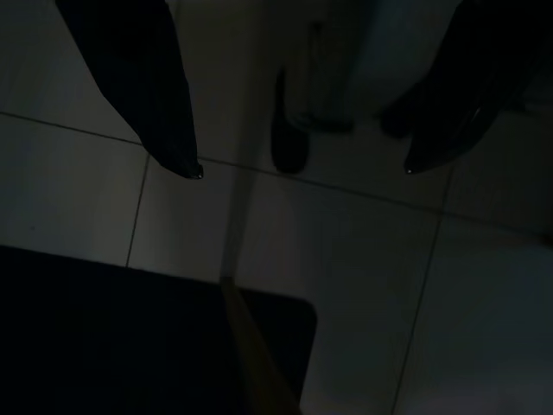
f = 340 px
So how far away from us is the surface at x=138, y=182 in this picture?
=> approx. 62.4 cm
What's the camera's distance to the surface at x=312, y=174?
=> approx. 64.5 cm
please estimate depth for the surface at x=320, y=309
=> approx. 68.0 cm
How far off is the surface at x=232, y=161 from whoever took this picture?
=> approx. 63.5 cm
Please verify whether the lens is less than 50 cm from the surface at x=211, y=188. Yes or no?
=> no
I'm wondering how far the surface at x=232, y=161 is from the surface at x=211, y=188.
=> approx. 6.4 cm
